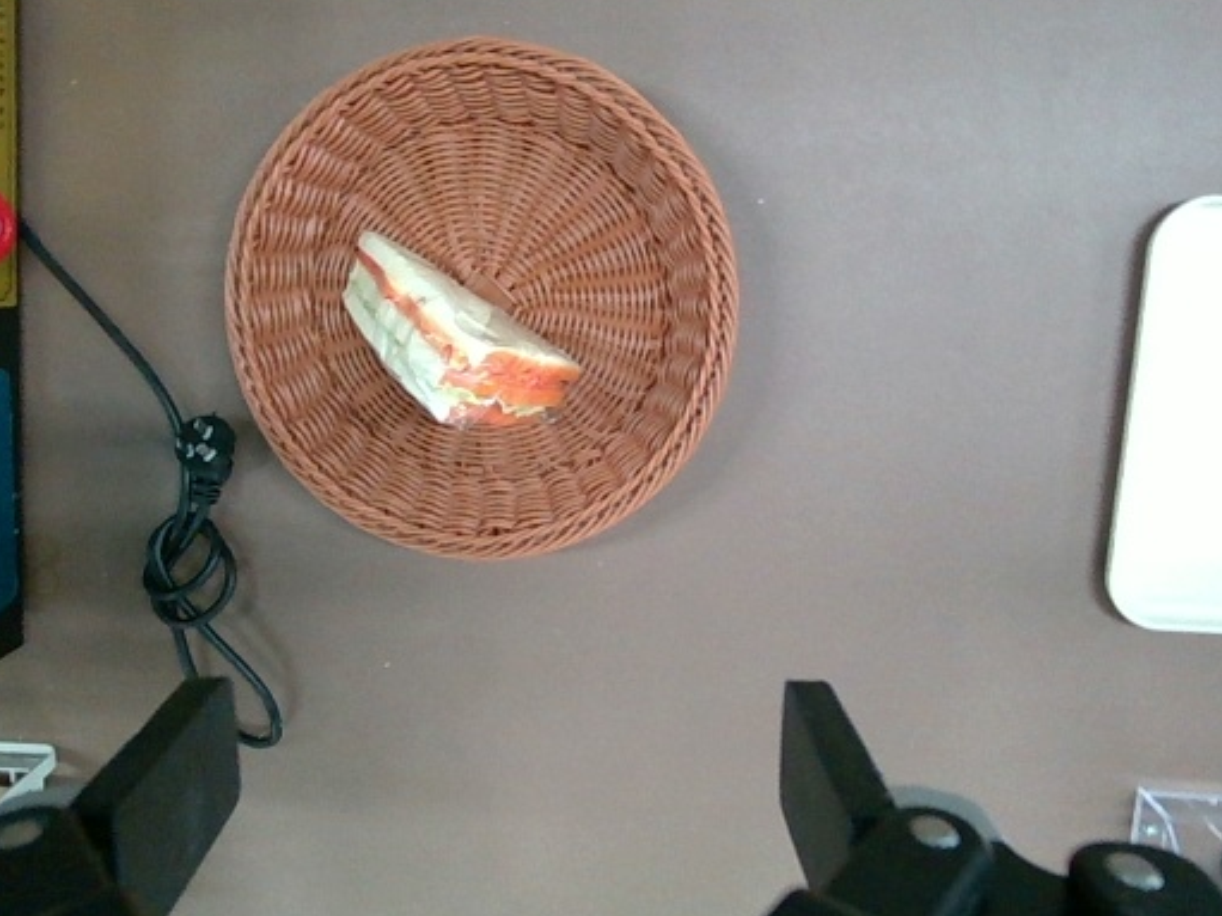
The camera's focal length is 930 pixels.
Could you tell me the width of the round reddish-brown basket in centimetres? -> 29 cm
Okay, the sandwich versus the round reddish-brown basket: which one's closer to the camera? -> the sandwich
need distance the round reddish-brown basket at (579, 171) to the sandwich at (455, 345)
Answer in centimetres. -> 15 cm
